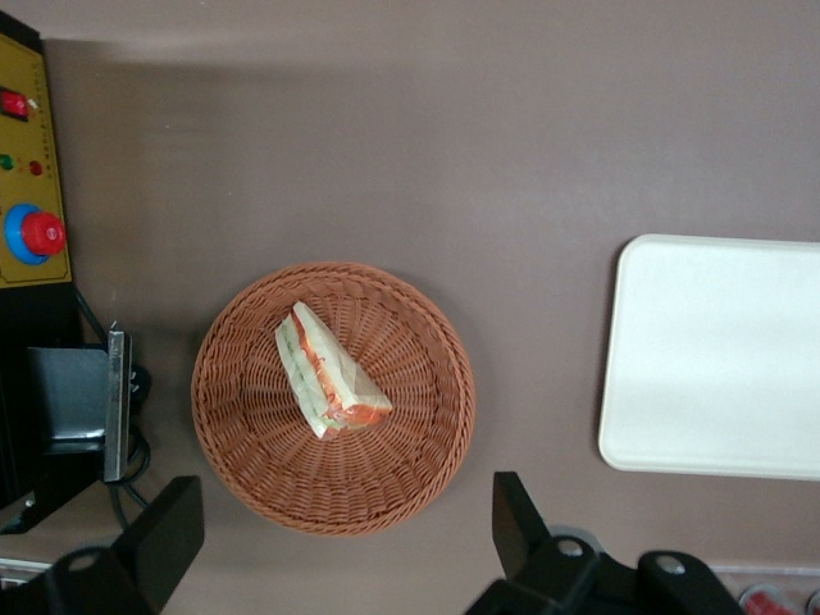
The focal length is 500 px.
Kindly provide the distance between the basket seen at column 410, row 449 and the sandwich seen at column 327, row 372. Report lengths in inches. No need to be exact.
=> 6 in
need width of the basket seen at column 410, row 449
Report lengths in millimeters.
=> 291 mm
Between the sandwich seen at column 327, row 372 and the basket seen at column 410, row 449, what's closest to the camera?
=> The sandwich
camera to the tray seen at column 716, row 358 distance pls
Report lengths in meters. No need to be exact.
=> 0.56 m
